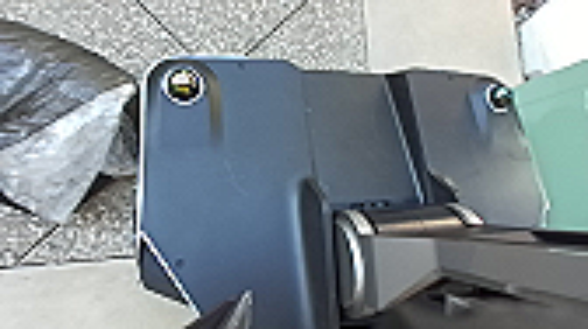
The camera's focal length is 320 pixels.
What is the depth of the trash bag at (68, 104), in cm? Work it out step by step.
True size ~ 28.6 cm
Edge pixels: (68, 43), (68, 215)
Size in the image = 215 - 43 = 172 px
Distance = focal length * true size / size in the image = 320 * 28.6 / 172 = 53.2 cm
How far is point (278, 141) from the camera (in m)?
0.48
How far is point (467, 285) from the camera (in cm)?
26.7
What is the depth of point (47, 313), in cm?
60.1
